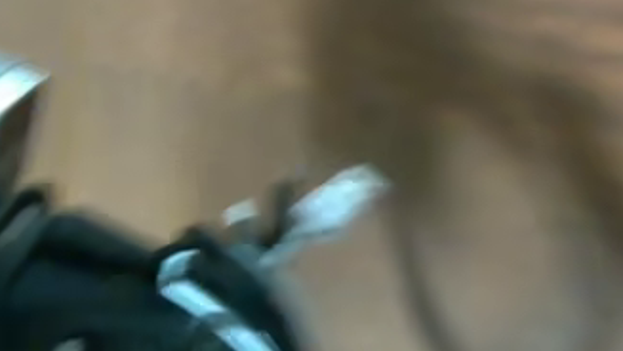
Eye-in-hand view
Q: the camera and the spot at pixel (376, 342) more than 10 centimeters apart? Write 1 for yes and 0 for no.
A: 1
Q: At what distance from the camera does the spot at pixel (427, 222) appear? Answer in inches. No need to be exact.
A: 10 inches
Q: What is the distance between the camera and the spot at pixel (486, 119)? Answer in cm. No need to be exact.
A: 23 centimeters
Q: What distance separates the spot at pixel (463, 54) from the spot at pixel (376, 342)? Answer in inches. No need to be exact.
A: 5 inches
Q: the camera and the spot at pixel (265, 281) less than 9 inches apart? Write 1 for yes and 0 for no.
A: 1
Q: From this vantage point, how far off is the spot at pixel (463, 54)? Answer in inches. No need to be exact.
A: 9 inches
